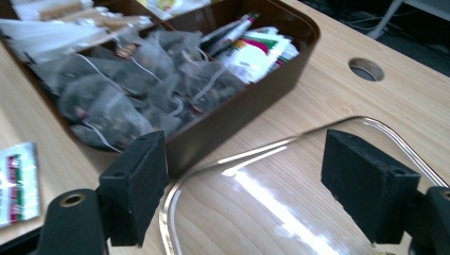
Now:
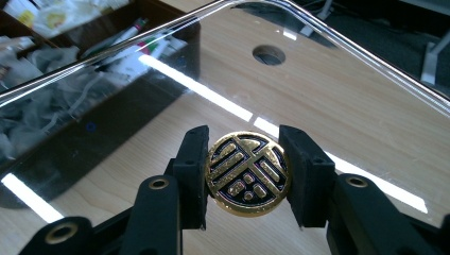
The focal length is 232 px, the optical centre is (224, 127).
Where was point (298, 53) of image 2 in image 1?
[397, 72]
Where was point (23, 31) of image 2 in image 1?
[139, 10]
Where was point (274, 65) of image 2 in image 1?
[374, 81]
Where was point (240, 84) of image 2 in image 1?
[339, 96]
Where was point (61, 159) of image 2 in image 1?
[185, 149]
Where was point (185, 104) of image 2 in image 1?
[284, 108]
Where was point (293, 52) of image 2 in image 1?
[392, 70]
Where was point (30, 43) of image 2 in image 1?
[149, 22]
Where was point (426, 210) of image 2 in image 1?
out of view
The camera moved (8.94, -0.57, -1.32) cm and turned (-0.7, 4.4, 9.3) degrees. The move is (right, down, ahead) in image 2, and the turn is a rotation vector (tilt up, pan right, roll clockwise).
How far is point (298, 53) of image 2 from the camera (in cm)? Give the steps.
Match in image 1: (397, 72)
Lens distortion: small
Corrected for the turn = (397, 72) rotated by (0.7, -4.4, -9.3) degrees = (361, 47)
Disparity in x = 361 - 298 = 63 px
Pixels from centre = 361 - 224 = 137 px
Depth = (focal length * move right - pixels from centre * move ahead) / disparity = (232 * 8.94 - 137 * (-1.32)) / 63 = (2074.08 - (-180.84)) / 63 = 2254.92 / 63 = 35.8 cm
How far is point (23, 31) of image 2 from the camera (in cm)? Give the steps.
Match in image 1: (139, 10)
Lens distortion: small
Corrected for the turn = (139, 10) rotated by (0.7, -4.4, -9.3) degrees = (99, 20)
Disparity in x = 99 - 23 = 76 px
Pixels from centre = 99 - 224 = -125 px
Depth = (focal length * move right - pixels from centre * move ahead) / disparity = (232 * 8.94 - (-125) * (-1.32)) / 76 = (2074.08 - 165) / 76 = 1909.08 / 76 = 25.1 cm
